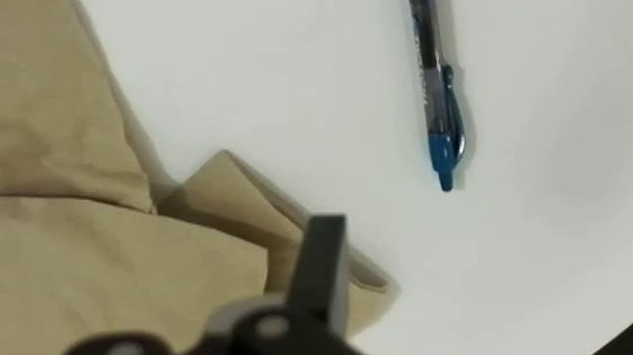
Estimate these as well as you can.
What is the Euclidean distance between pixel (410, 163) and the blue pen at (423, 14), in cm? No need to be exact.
7 centimetres
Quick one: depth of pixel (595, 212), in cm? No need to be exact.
36 centimetres
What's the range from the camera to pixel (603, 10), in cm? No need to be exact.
31 centimetres
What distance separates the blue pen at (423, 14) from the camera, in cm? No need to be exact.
31 centimetres
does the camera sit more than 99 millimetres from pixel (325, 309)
yes
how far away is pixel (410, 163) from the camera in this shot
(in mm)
354 millimetres
